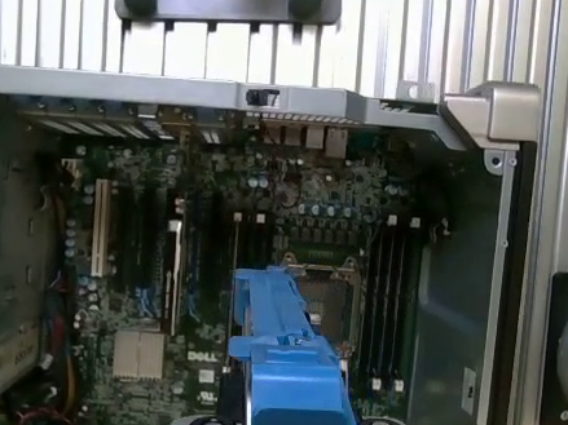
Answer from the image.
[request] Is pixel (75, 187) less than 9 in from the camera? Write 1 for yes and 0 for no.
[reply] 0
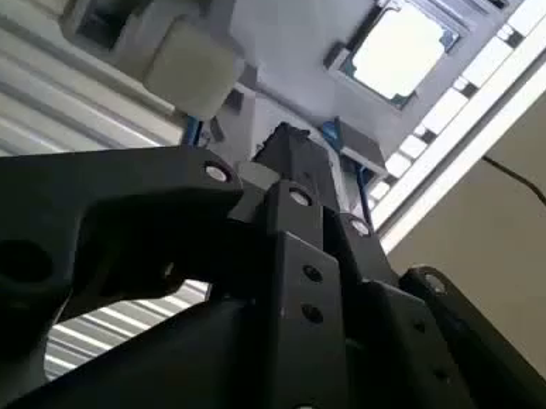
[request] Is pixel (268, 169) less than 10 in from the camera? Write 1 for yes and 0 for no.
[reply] 1
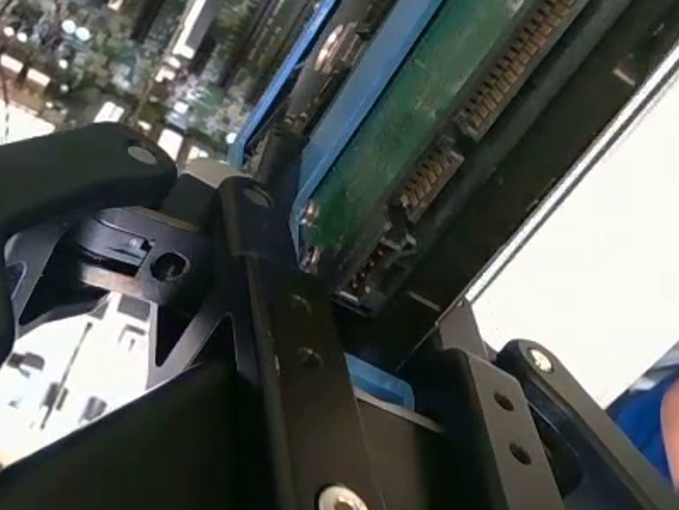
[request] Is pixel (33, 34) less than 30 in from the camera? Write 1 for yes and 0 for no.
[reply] 1
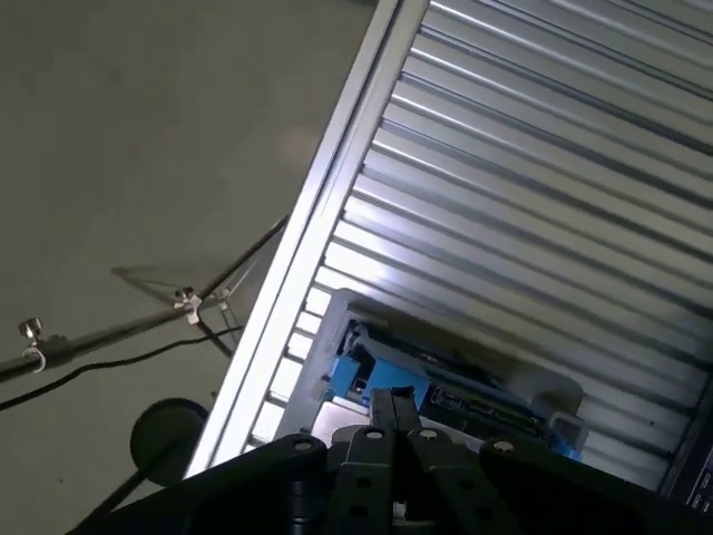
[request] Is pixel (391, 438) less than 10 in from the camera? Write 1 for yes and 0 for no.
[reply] 1
